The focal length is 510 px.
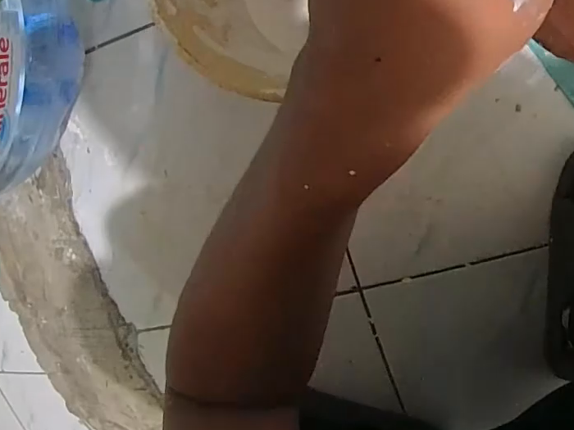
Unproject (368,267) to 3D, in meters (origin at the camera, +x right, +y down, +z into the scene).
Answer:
(0.078, 0.051, 0.480)

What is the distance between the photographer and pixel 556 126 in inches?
15.56

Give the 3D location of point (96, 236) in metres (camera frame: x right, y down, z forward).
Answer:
(-0.214, 0.025, 0.526)

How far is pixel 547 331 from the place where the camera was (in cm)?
45.4

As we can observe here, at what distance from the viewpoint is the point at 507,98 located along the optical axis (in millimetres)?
397

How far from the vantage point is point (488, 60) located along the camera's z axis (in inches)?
4.72

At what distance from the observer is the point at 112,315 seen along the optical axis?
551 millimetres

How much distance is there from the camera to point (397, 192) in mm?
450

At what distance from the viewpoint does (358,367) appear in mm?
518

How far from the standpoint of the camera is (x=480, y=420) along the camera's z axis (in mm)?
506

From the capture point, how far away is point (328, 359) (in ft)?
1.708
